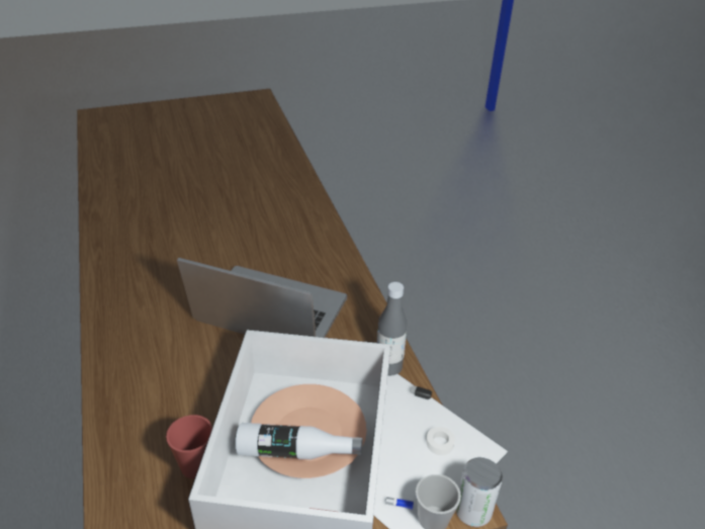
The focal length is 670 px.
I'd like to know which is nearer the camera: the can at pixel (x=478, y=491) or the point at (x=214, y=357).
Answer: It's the can at pixel (x=478, y=491).
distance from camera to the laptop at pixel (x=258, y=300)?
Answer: Somewhere near 145 centimetres.
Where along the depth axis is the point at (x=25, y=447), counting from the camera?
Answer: Roughly 204 centimetres from the viewpoint.
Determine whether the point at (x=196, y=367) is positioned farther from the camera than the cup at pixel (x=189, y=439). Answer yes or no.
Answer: Yes
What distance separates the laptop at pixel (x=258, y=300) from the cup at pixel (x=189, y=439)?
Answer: Looks like 33 centimetres.
